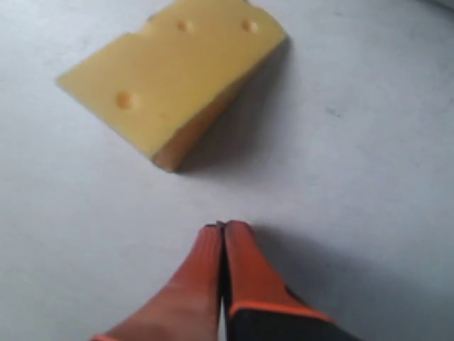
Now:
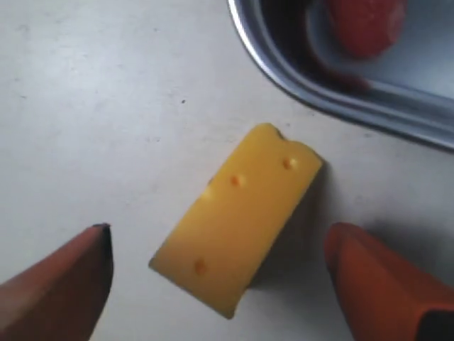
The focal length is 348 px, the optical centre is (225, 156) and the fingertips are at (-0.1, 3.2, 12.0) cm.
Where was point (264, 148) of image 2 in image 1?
[222, 1]
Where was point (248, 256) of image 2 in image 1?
[186, 102]
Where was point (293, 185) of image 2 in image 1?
[249, 47]
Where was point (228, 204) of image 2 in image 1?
[168, 47]
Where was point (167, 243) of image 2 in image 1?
[83, 65]
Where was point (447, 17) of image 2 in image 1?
out of view
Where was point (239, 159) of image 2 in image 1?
[190, 4]
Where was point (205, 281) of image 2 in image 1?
[127, 115]
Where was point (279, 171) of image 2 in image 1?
[237, 31]
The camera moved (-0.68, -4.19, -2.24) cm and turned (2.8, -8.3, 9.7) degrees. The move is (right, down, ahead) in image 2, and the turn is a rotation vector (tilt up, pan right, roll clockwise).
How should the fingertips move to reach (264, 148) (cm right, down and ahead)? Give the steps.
In image 1: (222, 1)
Lens distortion: small
With the camera's turn undone = (222, 1) rotated by (-2.8, 8.3, -9.7) degrees = (248, 19)
Disparity in y = 19 − 148 = -129 px
Pixels from centre = 19 − 156 = -137 px
Depth = (focal length × move down − pixels from centre × move ahead) ÷ disparity = (348 × (-4.19) − (-137) × (-2.24)) ÷ (-129) = (-1458.12 − 306.88) ÷ (-129) = -1765 ÷ (-129) = 13.7 cm
Right of the camera = (x − centre x) × depth ÷ focal length = (264 − 225) × 13.7 ÷ 348 = 1.5 cm
Down from the camera = (y − centre y) × depth ÷ focal length = (148 − 156) × 13.7 ÷ 348 = -0.3 cm
Offset = (right, down, depth) − fingertips = (1.5, -0.3, 13.7) − (-0.1, 3.2, 12.0) = (1.6, -3.5, 1.7) cm
Between the fingers? no
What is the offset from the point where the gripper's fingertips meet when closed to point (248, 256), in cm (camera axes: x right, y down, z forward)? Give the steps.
In image 1: (186, 102)
Lens distortion: small
With the camera's turn undone = (186, 102) rotated by (-2.8, 8.3, -9.7) degrees = (229, 123)
Disparity in y = 123 − 256 = -133 px
Pixels from centre = 123 − 156 = -33 px
Depth = (focal length × move down − pixels from centre × move ahead) ÷ disparity = (348 × (-4.19) − (-33) × (-2.24)) ÷ (-133) = (-1458.12 − 73.92) ÷ (-133) = -1532.04 ÷ (-133) = 11.5 cm
Right of the camera = (x − centre x) × depth ÷ focal length = (248 − 225) × 11.5 ÷ 348 = 0.8 cm
Down from the camera = (y − centre y) × depth ÷ focal length = (256 − 156) × 11.5 ÷ 348 = 3.3 cm
Offset = (right, down, depth) − fingertips = (0.8, 3.3, 11.5) − (-0.1, 3.2, 12.0) = (0.9, 0.1, -0.5) cm
Between the fingers? yes
